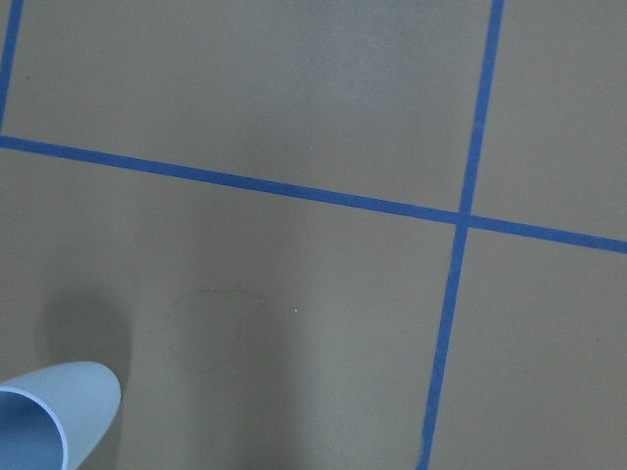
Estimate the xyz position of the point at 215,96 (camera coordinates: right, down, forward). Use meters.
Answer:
(-0.083, -0.115, 0.380)

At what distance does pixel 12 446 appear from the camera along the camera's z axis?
1.078ft

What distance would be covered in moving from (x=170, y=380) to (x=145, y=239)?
12.1cm

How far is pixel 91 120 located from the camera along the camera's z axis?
0.382 metres

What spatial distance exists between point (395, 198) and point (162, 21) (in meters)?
0.247

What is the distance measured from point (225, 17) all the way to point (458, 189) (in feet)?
0.797

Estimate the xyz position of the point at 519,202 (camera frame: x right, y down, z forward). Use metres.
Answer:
(0.171, -0.026, 0.376)

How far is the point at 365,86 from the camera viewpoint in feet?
1.242

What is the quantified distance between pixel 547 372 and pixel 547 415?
36mm

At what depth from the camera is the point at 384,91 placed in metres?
0.378

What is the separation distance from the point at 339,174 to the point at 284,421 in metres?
0.212

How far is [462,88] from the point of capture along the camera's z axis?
377 millimetres

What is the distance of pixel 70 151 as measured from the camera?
38.2cm

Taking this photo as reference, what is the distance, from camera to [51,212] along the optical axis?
1.254ft

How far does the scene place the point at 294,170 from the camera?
1.244 feet

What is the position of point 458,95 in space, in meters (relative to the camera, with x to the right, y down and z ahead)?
(0.120, -0.115, 0.377)

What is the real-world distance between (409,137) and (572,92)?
14.1 centimetres

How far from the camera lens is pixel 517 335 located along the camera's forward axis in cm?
37.5
